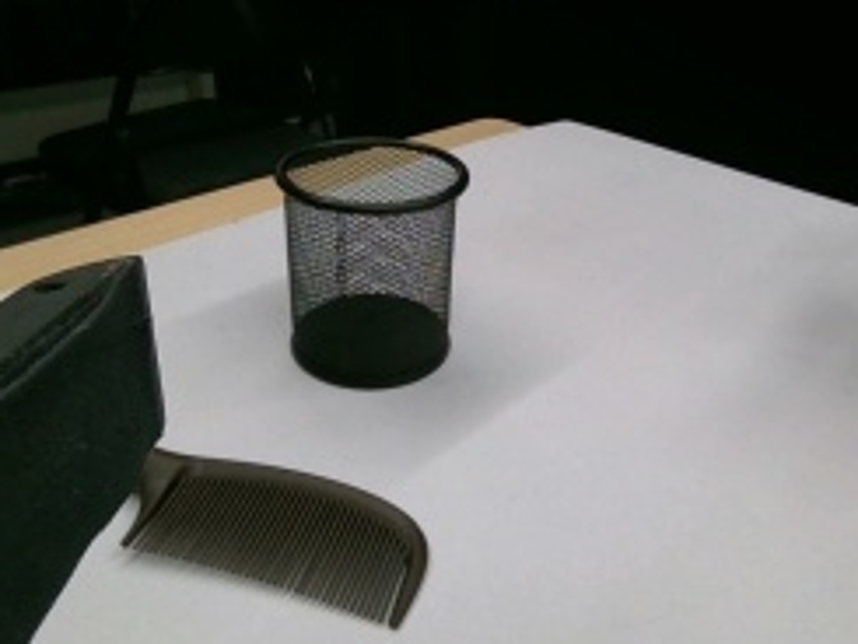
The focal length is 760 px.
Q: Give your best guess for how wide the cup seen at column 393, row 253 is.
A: Looks like 75 millimeters.
